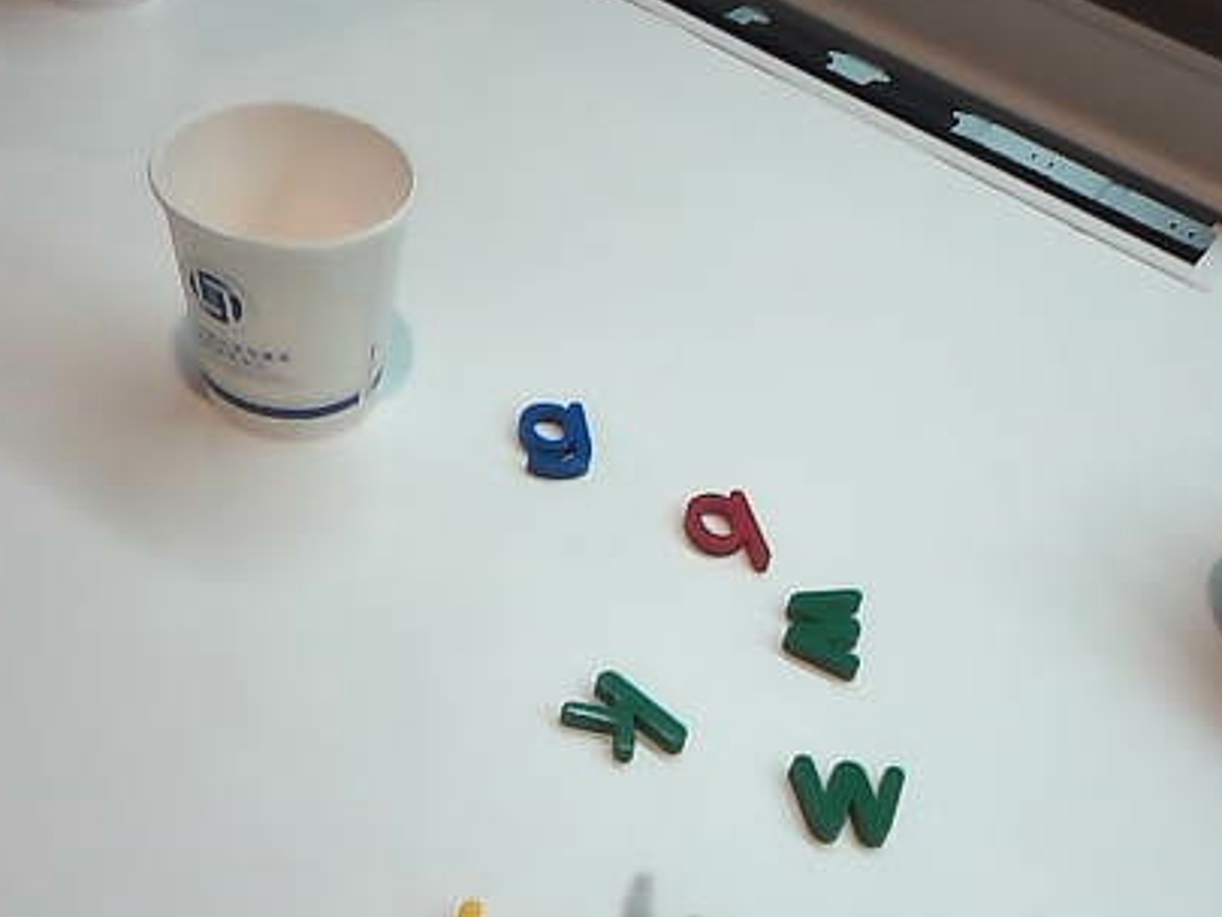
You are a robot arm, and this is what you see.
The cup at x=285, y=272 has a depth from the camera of 38.0 centimeters.
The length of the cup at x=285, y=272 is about 9.7 centimeters.
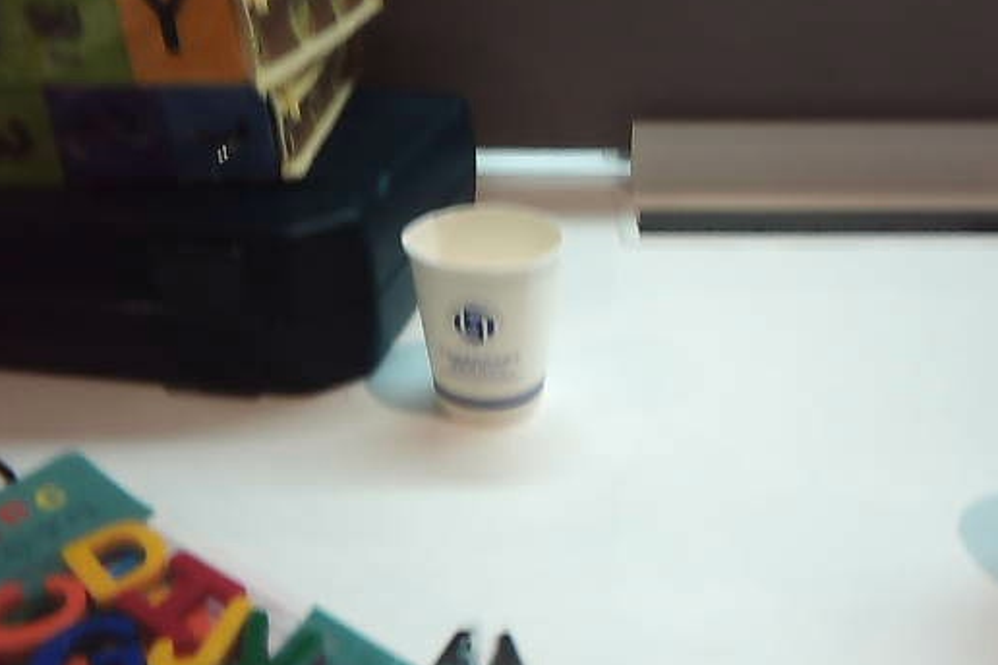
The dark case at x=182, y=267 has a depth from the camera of 40.5 centimeters.
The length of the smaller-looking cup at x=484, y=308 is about 9.6 centimeters.
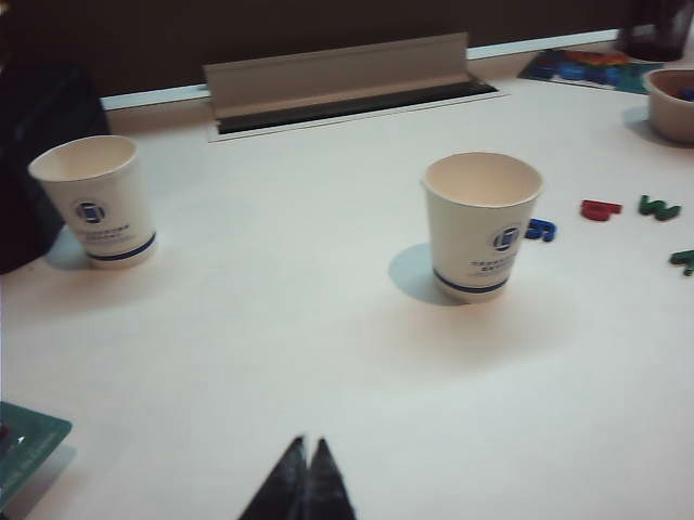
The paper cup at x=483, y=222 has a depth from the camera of 29.2 centimeters.
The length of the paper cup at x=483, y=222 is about 10.0 centimeters.
